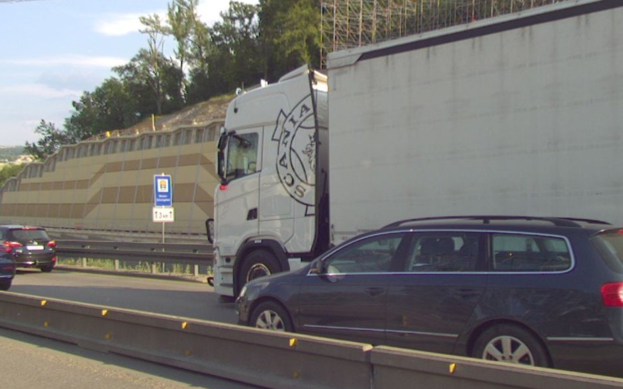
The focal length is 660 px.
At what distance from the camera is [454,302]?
18.4 feet

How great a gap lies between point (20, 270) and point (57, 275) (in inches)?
244

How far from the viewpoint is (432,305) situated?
18.9 feet

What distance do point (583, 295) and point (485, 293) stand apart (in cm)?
77

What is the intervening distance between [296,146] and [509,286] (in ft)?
18.8

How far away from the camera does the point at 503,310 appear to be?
528cm

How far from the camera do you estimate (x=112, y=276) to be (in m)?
19.0

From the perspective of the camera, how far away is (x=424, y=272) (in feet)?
19.4

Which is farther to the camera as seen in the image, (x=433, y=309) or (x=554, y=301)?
(x=433, y=309)

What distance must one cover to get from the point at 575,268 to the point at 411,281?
4.70ft

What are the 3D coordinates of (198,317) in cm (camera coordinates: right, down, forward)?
(-179, 191, 1050)

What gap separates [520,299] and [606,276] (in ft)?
2.14

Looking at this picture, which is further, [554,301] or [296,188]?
[296,188]

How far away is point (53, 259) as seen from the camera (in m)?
20.2

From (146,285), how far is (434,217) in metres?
11.5

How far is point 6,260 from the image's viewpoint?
13.8 metres

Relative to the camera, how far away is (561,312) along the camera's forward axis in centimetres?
497

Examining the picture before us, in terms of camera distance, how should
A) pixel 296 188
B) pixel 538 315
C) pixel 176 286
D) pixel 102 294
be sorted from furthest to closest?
pixel 176 286, pixel 102 294, pixel 296 188, pixel 538 315

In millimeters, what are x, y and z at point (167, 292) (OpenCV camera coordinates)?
(-3158, 2097, 14380)

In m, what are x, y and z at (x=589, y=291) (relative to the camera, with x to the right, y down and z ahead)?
(2.09, 0.71, 4.96)

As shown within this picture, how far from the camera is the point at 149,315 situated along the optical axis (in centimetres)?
1052

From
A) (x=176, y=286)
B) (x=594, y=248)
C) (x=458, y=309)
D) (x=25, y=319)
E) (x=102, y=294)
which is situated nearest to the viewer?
(x=458, y=309)
